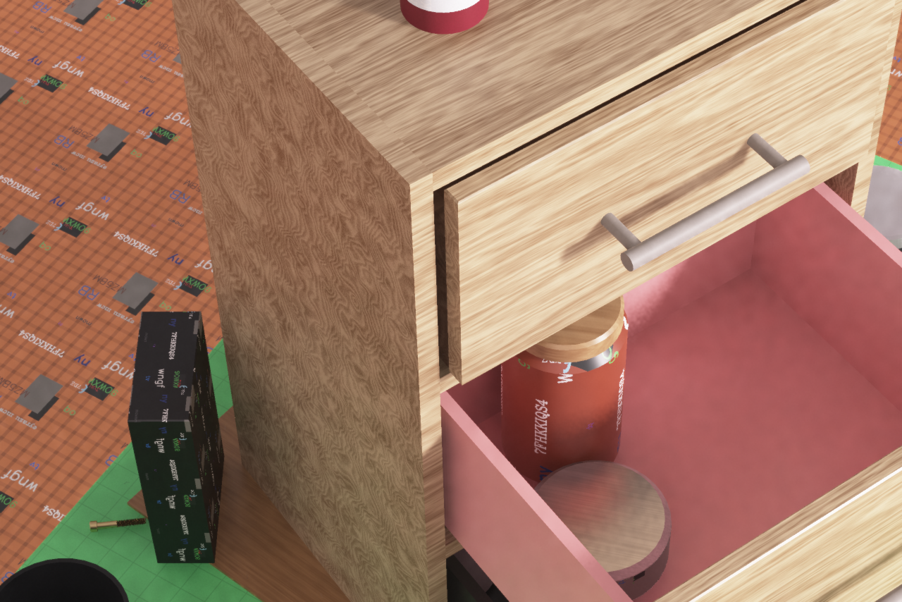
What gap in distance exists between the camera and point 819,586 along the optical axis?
3.972ft

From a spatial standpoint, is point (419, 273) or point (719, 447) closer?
point (419, 273)

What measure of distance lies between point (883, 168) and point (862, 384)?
0.275 m

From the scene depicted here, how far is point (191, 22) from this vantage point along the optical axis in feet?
4.042

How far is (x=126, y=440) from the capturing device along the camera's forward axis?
2.506m

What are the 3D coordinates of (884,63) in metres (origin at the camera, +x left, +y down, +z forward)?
(-0.245, -0.134, 1.263)

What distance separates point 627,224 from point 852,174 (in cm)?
20.6

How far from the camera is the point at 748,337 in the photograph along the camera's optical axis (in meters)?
1.416

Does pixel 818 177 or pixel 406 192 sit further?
pixel 818 177

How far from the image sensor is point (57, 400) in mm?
2545

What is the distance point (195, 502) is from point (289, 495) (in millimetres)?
72

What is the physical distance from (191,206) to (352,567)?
4.362 feet

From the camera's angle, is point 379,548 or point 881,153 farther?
point 881,153

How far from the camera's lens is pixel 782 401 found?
138.3cm

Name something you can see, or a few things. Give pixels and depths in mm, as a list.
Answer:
- bolt (115, 524): 1542 mm
- jar (566, 395): 1269 mm

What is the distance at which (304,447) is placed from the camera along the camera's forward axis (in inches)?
56.17

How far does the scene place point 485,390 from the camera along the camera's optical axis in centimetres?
135.4

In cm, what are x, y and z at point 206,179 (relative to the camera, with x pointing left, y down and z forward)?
(14.7, -7.3, 134.1)
